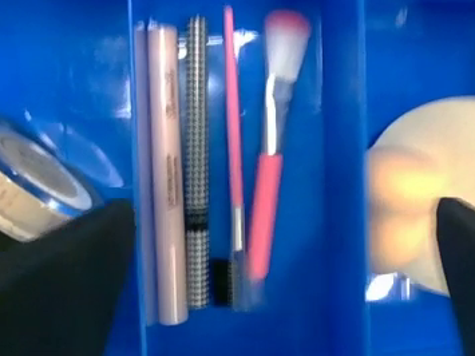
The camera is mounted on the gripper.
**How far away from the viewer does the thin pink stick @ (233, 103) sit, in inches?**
8.8 inches.

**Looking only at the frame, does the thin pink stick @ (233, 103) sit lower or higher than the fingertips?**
Higher.

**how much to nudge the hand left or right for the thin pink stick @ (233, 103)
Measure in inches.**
0.9 inches left.

